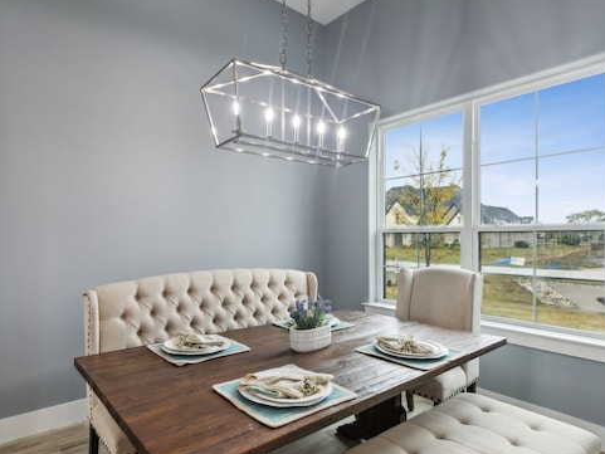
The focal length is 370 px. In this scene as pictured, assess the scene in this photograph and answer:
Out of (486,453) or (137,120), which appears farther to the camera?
(137,120)

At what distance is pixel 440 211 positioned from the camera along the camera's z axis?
3.08 metres

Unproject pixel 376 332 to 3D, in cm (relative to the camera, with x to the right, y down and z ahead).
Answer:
(38, 55, 193)

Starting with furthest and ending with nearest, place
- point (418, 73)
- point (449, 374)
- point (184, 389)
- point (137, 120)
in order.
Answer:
point (418, 73)
point (137, 120)
point (449, 374)
point (184, 389)

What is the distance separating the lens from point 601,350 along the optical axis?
7.09 feet

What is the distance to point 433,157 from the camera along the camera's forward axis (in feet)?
10.4

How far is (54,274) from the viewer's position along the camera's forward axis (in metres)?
2.24

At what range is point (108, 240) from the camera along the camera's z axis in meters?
2.45

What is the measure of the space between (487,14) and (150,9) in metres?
2.41

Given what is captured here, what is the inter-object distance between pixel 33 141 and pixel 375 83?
2734 mm

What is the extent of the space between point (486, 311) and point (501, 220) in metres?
0.67

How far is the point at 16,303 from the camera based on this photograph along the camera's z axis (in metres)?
2.10

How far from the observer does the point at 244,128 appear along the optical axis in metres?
3.21

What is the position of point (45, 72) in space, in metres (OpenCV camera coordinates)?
(-1.61, -0.96, 2.26)

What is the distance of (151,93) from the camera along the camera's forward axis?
2.69 metres

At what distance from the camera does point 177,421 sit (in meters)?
0.96

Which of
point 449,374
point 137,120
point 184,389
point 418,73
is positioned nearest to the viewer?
point 184,389

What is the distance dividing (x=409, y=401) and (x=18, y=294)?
2.62m

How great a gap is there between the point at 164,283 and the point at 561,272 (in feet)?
8.12

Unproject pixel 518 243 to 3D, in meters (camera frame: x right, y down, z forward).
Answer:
(1.48, 0.12, 2.65)

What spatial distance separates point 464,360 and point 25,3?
10.2ft

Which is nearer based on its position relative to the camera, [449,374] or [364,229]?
[449,374]

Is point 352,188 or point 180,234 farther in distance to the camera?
point 352,188
